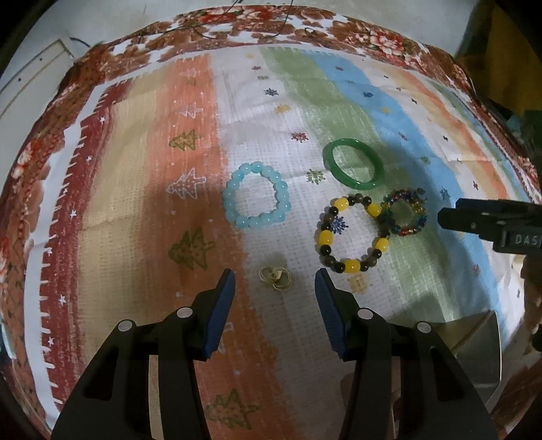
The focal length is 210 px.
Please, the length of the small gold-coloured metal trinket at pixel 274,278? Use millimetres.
25 mm
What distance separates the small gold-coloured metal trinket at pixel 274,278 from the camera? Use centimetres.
16.2 cm
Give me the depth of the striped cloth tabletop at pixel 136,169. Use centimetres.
19.6 cm
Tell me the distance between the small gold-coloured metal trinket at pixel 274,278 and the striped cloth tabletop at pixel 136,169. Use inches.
7.7 in
